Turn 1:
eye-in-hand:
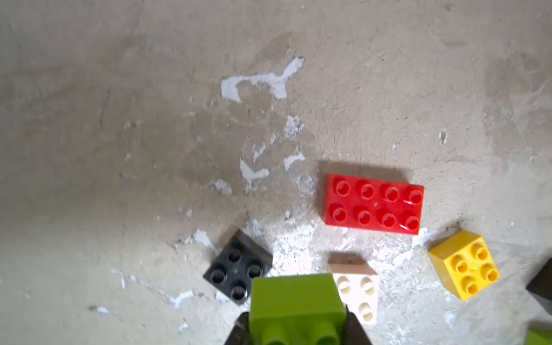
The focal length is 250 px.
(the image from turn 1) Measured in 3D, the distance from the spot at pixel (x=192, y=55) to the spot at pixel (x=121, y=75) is 1.9 in.
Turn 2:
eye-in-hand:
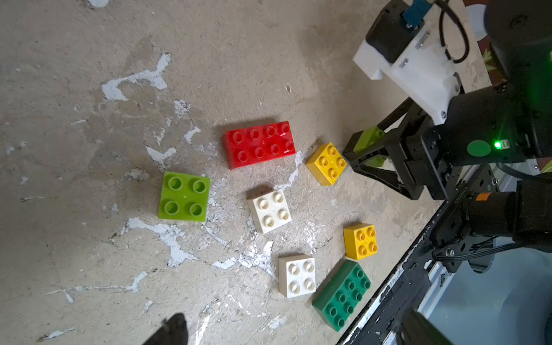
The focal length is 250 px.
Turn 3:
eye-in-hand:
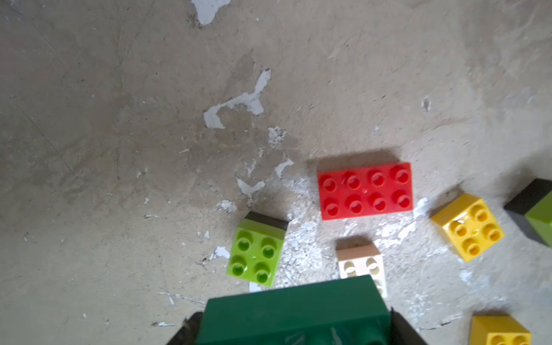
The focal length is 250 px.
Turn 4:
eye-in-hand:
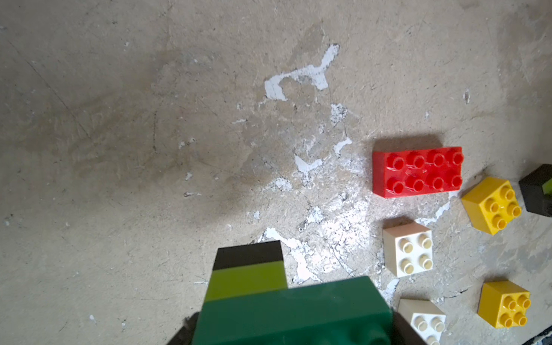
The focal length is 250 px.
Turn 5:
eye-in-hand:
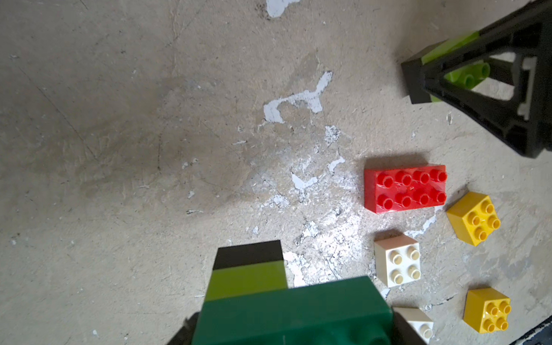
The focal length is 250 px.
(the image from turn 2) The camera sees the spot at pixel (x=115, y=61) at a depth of 8.5 in.
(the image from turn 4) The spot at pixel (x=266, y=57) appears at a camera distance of 7.0 in.
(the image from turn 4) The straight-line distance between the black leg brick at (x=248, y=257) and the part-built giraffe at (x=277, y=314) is 1.6 in.
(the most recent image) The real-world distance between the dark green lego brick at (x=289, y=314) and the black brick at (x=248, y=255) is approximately 1.7 in.
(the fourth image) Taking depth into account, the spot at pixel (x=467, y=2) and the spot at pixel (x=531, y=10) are 2.4 in apart.
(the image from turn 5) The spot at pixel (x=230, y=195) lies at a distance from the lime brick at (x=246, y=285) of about 4.0 in.
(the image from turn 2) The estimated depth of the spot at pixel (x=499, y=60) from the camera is 4.9 in.
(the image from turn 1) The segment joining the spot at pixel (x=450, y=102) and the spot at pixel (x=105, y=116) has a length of 9.6 in.
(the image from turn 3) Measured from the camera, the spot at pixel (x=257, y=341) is 3.0 in away.
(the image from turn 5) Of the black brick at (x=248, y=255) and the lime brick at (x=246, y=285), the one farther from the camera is the black brick.
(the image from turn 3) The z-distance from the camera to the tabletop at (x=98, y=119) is 8.2 in.
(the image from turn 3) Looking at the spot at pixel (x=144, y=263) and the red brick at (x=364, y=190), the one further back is the spot at pixel (x=144, y=263).
